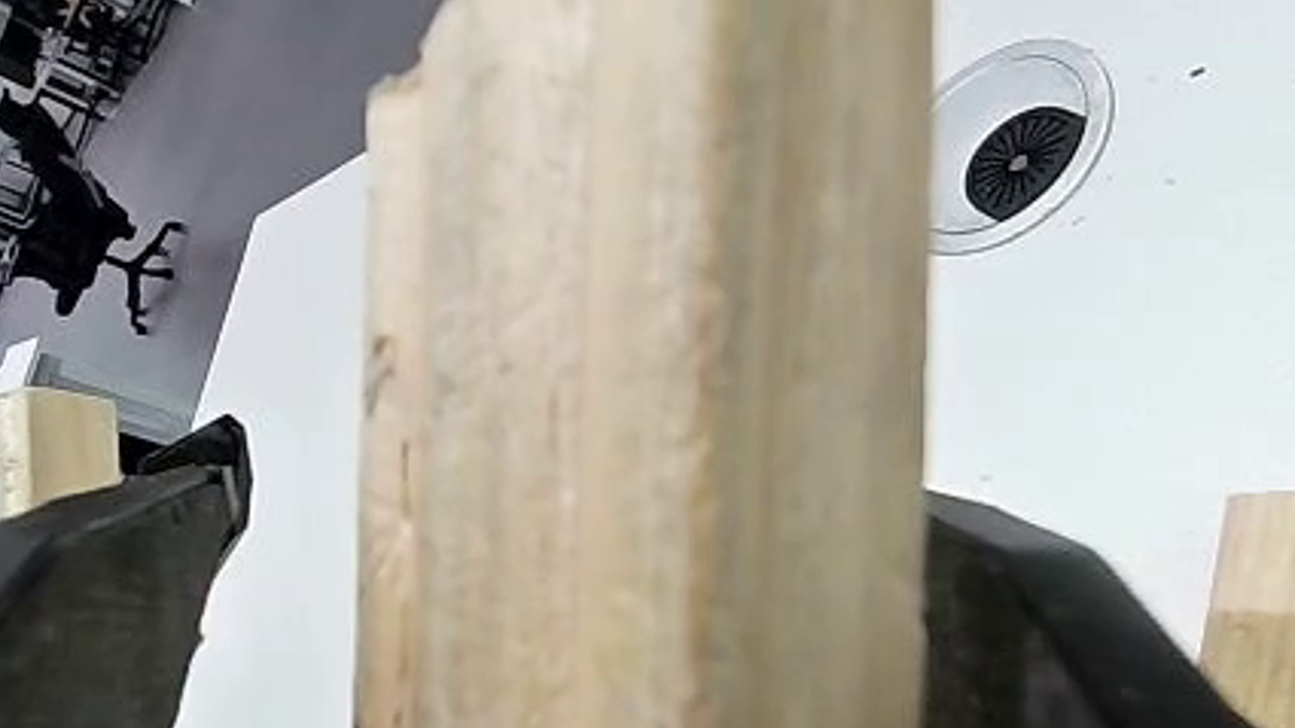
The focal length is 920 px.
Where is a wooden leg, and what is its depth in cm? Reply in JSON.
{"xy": [641, 528], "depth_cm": 5.0}
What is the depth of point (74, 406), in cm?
18.2
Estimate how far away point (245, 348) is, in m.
0.70
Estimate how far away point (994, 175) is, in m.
0.26
